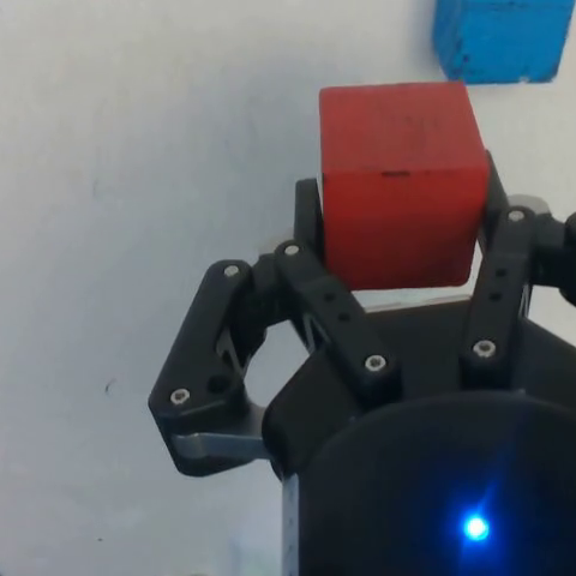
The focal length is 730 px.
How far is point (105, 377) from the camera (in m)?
0.529
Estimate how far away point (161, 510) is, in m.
0.647
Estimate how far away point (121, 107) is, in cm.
38.9
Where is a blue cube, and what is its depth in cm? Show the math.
Location: (502, 39)
Edges: (432, 42), (564, 42)
Span in pixels = 564 − 432 = 132 px
Real span ≈ 6.4 cm
Distance from the camera = focal length × real span ÷ span in pixels = 730 × 6.4 ÷ 132 = 35.4 cm
